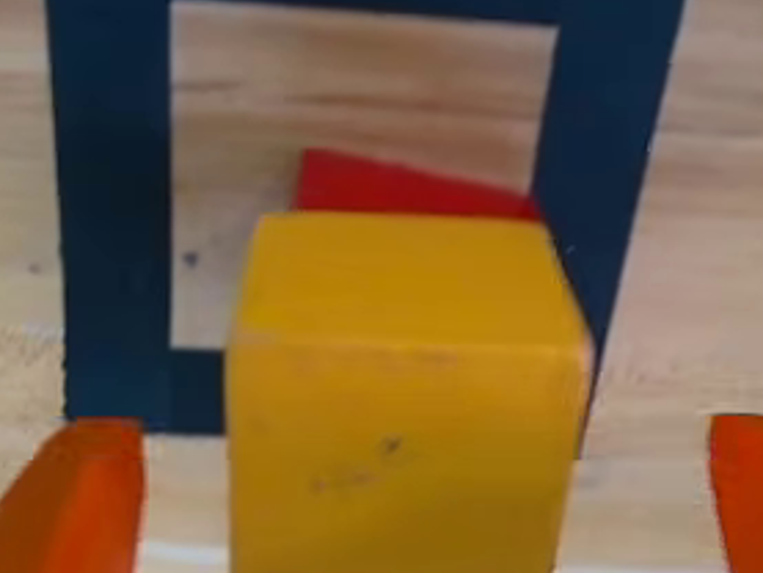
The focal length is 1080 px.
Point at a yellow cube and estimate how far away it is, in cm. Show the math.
Location: (406, 351)
Endpoints: (228, 416), (580, 425)
Size in pixels = √((580 - 228)² + (425 - 416)²) = 352 px
Real size ≈ 3.9 cm
Depth = focal length · real size / size in pixels = 1080 · 3.9 / 352 = 12.0 cm
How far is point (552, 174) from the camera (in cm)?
18.7
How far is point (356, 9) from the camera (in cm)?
17.2
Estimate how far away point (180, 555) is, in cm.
22.7
